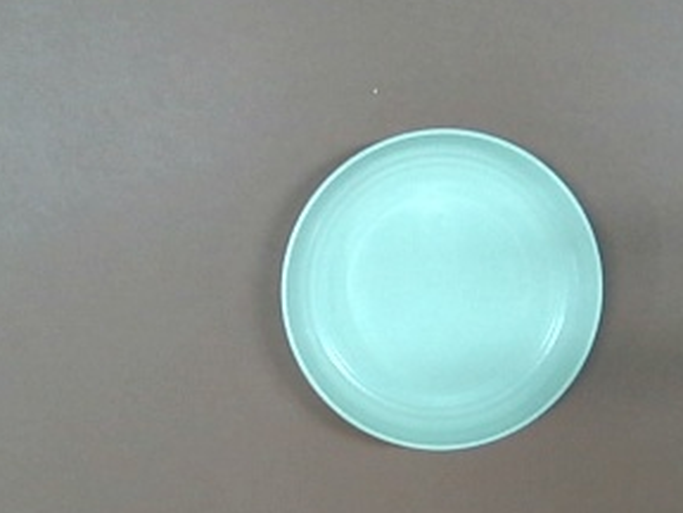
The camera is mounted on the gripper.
**From the camera, how far is the point at (235, 412) in cm? Leave out the unit.**
55.8

**What distance separates the point at (72, 29) from the camera in cm? Leave out the unit.**
53.9

**Give the depth of the point at (88, 366) relative to the camera. In cm, please. Leave out the unit.**
56.0

